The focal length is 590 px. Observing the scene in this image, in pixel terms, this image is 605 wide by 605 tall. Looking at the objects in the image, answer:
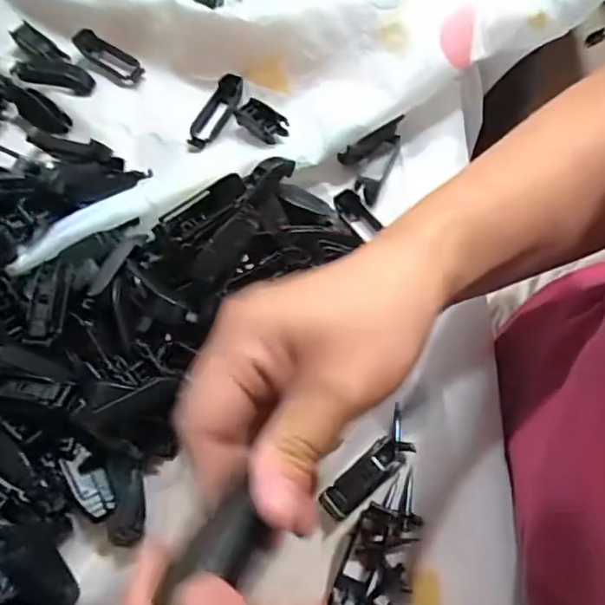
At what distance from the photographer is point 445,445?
31.3cm

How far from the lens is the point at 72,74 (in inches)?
16.06

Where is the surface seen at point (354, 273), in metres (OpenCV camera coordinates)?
(0.019, -0.011, 0.215)

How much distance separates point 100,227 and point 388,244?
197mm

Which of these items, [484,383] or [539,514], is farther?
[484,383]

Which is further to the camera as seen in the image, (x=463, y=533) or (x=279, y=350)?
(x=463, y=533)

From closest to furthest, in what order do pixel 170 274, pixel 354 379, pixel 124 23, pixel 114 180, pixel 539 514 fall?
pixel 354 379
pixel 539 514
pixel 170 274
pixel 114 180
pixel 124 23

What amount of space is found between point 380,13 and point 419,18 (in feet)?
0.080

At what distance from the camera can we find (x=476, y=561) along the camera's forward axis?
29.1 centimetres

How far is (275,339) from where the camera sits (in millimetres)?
192

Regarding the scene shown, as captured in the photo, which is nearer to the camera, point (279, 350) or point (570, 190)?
point (279, 350)

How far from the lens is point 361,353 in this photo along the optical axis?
0.636 ft

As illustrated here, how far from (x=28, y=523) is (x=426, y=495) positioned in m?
0.202

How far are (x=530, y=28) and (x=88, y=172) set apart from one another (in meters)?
0.296

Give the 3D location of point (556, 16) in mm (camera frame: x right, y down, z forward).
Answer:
(165, -186, 383)

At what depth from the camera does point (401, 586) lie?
0.292 metres

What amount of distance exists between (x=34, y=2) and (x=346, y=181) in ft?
0.884

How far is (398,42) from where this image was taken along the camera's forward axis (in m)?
0.365

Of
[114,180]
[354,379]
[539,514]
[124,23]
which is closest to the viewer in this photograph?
[354,379]

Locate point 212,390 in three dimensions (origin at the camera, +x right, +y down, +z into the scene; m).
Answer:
(-0.029, 0.029, 0.191)

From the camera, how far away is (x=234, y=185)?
33.0cm

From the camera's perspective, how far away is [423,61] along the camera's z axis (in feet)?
1.187

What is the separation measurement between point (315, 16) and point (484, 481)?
297mm
